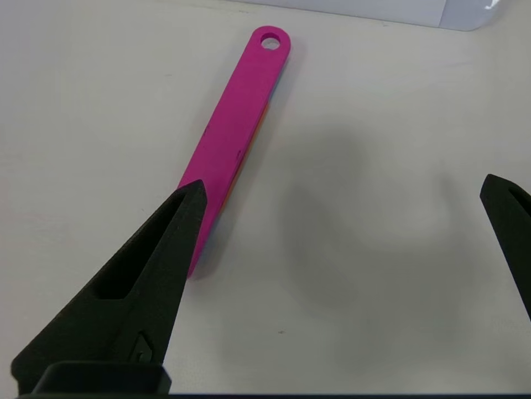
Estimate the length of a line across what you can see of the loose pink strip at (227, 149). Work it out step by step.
True span ≈ 2.2 cm
Opposite edges: (201, 138), (245, 158)
Span in the image = √((245 - 201)² + (158 - 138)²) = 48 px
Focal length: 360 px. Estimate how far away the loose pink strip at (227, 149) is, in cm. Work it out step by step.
Depth = focal length × true span / span in the image = 360 × 2.2 / 48 = 16.5 cm
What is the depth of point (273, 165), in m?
0.175
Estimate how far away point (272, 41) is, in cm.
18.6
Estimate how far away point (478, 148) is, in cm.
18.7
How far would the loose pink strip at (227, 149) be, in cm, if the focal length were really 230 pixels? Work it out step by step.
Depth = focal length × true span / span in the image = 230 × 2.2 / 48 = 10.5 cm
